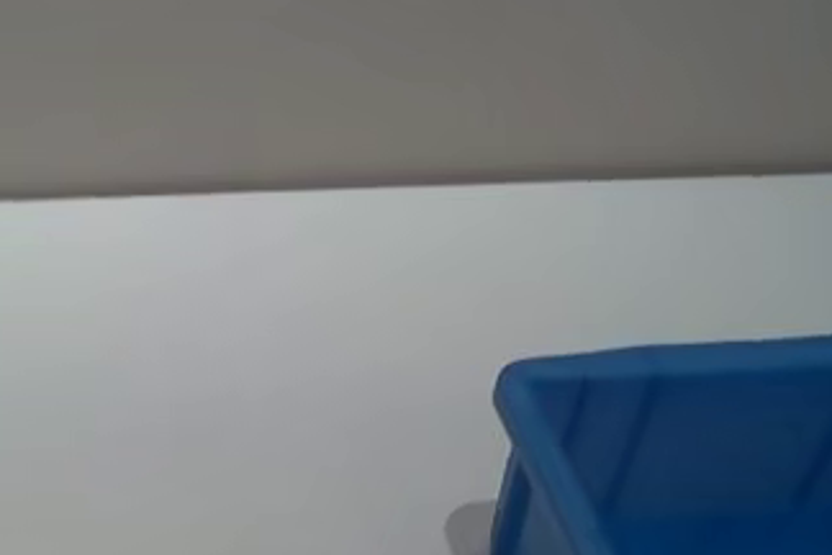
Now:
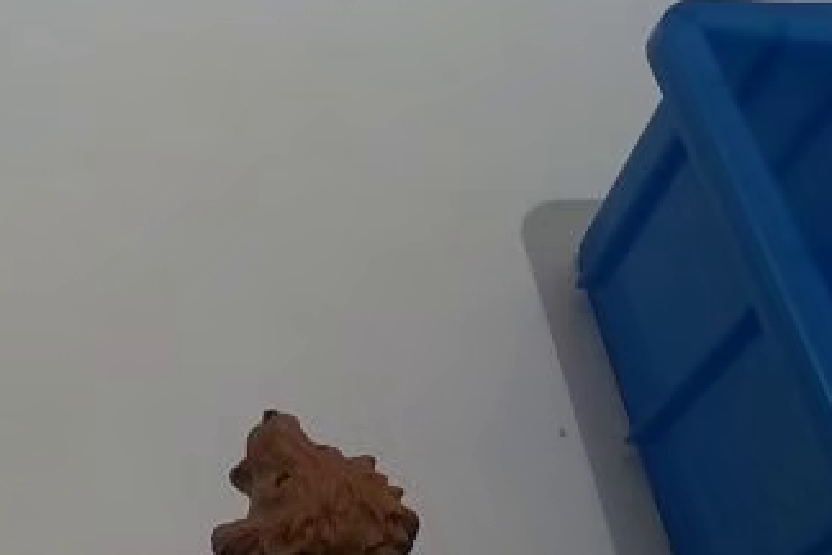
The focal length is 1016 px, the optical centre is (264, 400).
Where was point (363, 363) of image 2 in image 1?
out of view
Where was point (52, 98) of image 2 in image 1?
[80, 470]
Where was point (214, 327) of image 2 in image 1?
out of view
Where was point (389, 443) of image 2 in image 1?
out of view
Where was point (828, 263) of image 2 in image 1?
[692, 528]
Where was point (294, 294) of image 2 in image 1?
out of view
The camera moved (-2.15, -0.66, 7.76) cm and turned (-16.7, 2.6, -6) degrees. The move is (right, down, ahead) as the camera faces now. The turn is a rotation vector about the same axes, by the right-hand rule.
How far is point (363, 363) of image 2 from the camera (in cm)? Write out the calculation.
Same point in image 1: out of view, so can't triangulate
Estimated depth ≈ 22.8 cm
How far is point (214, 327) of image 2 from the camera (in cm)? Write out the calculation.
Same point in image 1: out of view, so can't triangulate
Estimated depth ≈ 22.6 cm
